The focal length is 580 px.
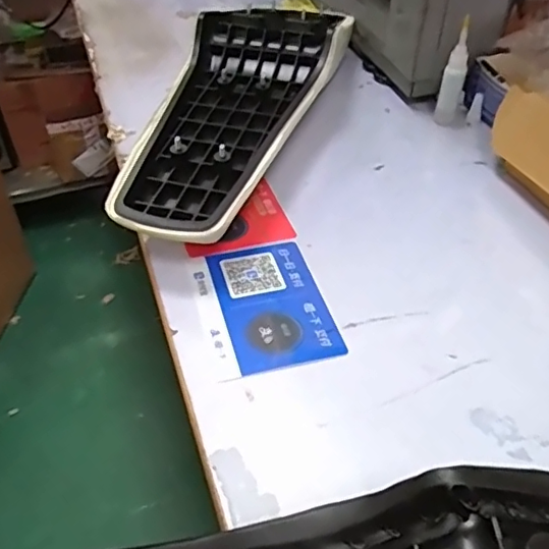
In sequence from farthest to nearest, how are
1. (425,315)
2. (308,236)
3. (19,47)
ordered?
(19,47)
(308,236)
(425,315)

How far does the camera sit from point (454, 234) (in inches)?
25.67

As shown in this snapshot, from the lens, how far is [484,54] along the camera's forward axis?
32.05 inches

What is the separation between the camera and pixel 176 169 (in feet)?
2.04

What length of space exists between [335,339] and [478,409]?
0.431 feet

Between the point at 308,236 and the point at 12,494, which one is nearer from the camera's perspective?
the point at 308,236

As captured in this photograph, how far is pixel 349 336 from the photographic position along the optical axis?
530mm

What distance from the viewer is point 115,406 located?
1.38 m

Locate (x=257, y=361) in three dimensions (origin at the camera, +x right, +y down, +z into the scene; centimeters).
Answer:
(-1.5, 7.6, 50.6)

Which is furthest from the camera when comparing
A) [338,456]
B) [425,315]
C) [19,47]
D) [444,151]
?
[19,47]

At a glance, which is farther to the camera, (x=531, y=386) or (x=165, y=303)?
(x=165, y=303)

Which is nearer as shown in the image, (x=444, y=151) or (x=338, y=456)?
(x=338, y=456)

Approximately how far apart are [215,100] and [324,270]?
0.914 ft

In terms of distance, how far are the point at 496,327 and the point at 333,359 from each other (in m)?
0.16

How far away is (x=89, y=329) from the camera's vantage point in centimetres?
153.2

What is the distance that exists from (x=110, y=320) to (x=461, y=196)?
3.683ft

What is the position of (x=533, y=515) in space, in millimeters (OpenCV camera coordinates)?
(132, 123, 301)

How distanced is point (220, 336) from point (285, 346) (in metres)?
0.06

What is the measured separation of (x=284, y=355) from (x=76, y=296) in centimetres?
125.1

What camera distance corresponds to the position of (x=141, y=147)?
0.62 m

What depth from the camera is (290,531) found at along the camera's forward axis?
321 millimetres

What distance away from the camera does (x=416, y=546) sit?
306 millimetres

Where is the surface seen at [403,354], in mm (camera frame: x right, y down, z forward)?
(114, 71, 514)
